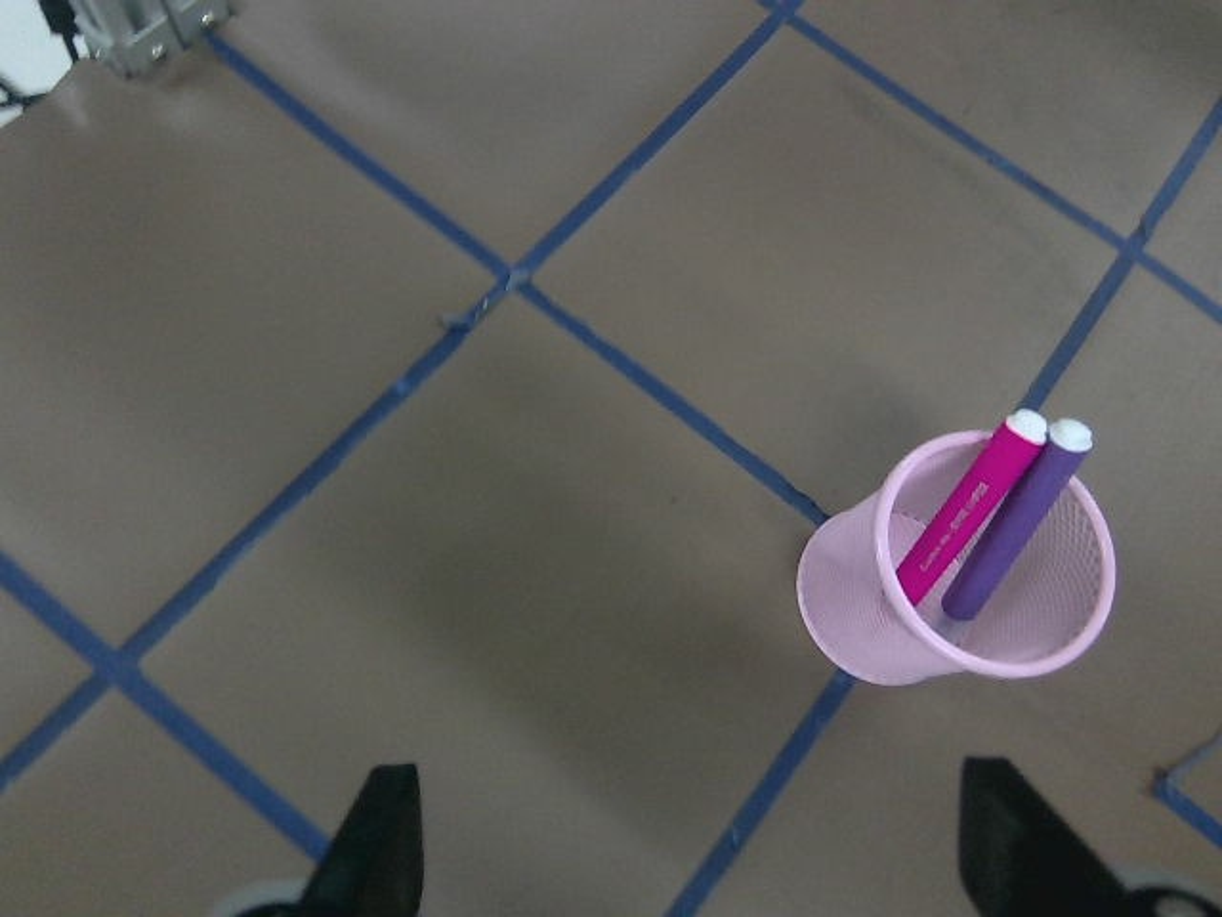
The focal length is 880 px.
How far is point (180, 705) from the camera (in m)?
0.36
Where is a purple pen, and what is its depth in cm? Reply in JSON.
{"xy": [1041, 486], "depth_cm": 30.8}
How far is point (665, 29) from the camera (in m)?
0.46
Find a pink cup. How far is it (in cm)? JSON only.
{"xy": [1045, 612], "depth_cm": 33.5}
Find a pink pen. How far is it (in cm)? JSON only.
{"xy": [1016, 444], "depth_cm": 30.3}
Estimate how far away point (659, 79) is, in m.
0.46
